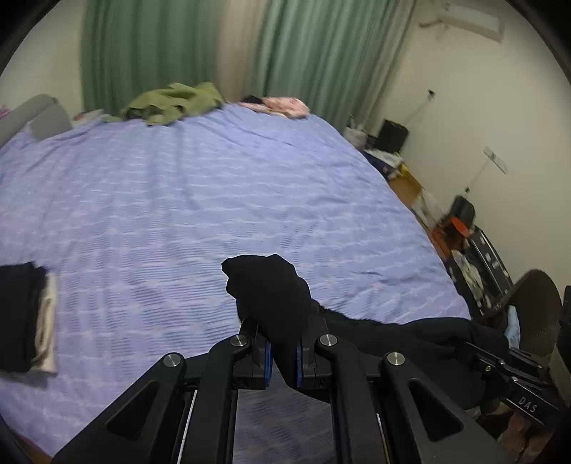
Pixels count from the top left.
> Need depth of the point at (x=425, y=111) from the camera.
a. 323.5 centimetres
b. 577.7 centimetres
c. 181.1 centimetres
c. 181.1 centimetres
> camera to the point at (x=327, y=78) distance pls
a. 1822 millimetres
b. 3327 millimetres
a. 1822 millimetres
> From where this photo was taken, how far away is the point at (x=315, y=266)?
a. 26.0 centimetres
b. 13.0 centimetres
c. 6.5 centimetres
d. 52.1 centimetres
d. 52.1 centimetres
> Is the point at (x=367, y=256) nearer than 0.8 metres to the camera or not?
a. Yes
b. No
a. Yes
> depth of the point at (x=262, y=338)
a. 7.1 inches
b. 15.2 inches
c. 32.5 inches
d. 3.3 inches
d. 3.3 inches
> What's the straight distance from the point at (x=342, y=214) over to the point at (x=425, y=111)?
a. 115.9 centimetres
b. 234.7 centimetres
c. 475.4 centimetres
b. 234.7 centimetres
